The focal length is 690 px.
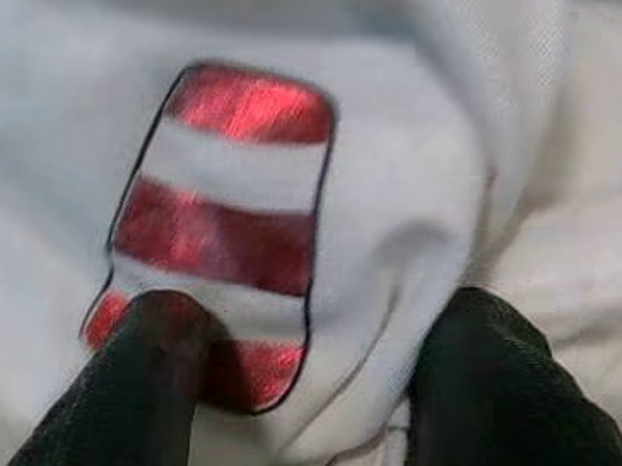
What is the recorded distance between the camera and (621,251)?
0.105 m

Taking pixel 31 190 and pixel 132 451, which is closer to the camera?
pixel 132 451

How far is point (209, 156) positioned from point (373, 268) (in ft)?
0.103

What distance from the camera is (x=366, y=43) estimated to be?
96 millimetres

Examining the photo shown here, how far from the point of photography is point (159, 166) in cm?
10.9

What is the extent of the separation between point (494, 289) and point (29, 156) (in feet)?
0.265

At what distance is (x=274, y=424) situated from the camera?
9.7cm

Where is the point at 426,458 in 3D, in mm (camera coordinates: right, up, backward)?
(13, -26, -80)

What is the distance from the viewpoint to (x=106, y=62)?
0.109m

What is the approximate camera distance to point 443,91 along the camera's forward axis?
93mm

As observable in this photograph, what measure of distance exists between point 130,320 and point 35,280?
0.035 meters

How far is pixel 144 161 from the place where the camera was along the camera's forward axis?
4.32 inches

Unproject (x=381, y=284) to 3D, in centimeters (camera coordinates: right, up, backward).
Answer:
(0.9, -0.7, -9.1)

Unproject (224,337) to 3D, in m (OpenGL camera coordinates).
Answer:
(-0.013, -0.015, -0.099)

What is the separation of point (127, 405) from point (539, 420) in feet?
0.136

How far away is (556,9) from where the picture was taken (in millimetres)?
93

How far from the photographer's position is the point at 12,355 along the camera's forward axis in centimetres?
11.5

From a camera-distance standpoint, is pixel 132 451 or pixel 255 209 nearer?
pixel 132 451

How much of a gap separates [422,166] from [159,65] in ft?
0.145
